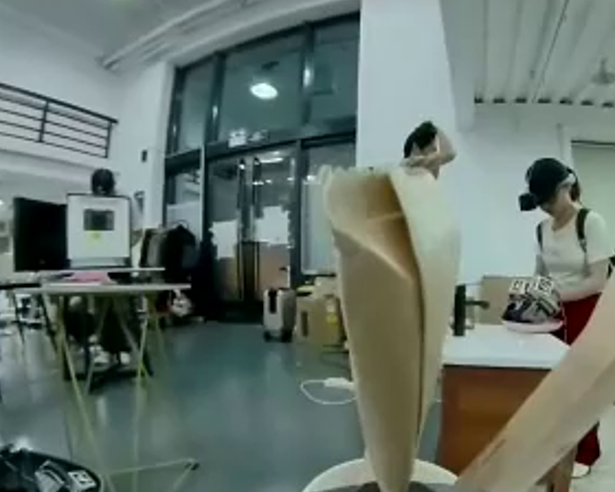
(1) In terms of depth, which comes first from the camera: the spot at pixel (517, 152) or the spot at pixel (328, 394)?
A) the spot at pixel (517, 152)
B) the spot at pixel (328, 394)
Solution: B
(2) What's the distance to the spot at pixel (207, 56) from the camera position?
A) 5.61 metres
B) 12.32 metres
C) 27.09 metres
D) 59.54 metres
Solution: A
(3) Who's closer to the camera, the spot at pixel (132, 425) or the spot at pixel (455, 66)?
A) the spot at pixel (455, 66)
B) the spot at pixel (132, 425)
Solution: B
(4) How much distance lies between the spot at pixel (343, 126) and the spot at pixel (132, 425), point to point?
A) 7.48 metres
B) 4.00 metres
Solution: B
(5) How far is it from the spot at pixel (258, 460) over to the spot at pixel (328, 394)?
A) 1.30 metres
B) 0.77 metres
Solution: B
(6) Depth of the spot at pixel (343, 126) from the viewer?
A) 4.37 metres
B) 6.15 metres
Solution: A
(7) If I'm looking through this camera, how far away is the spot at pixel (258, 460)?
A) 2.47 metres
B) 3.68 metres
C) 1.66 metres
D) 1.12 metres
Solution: D
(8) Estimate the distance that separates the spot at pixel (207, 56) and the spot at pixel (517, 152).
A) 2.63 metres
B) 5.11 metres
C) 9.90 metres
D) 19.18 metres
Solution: B
